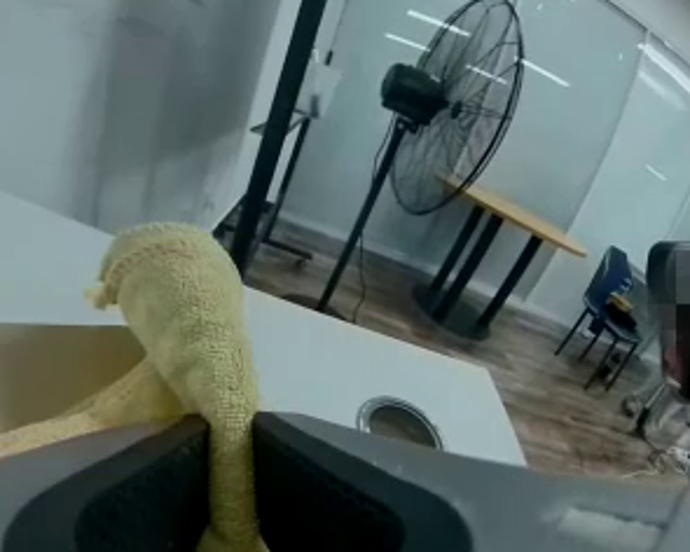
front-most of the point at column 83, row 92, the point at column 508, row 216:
The point at column 83, row 92
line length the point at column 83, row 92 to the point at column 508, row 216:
200.2 centimeters
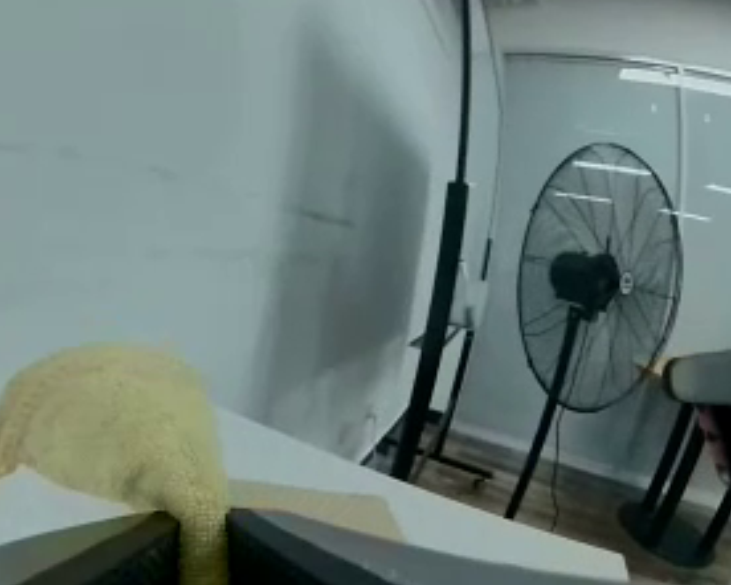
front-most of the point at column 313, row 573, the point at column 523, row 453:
The point at column 313, row 573
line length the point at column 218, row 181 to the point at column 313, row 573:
59.7 centimeters
